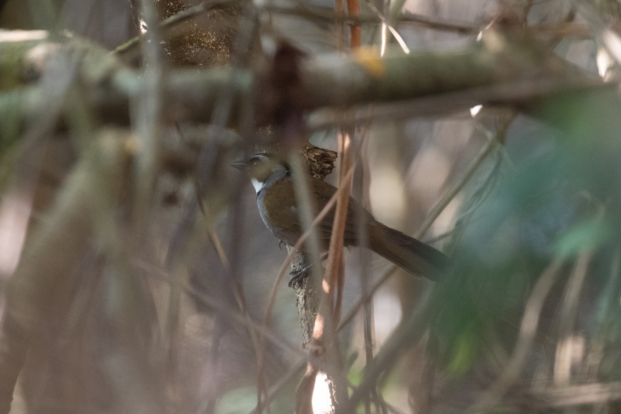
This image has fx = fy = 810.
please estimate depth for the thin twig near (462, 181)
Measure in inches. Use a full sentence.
Looking through the camera, the thin twig near (462, 181) is about 30.0 in away.
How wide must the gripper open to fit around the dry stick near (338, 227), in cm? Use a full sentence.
The breadth of the dry stick near (338, 227) is about 1.0 cm.
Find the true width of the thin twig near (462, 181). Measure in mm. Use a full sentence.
The physical width of the thin twig near (462, 181) comes out to 6 mm.
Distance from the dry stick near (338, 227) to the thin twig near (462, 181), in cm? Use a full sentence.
The segment joining the thin twig near (462, 181) and the dry stick near (338, 227) has a length of 14.9 cm.
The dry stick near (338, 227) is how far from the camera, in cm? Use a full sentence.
The depth of the dry stick near (338, 227) is 68.3 cm.
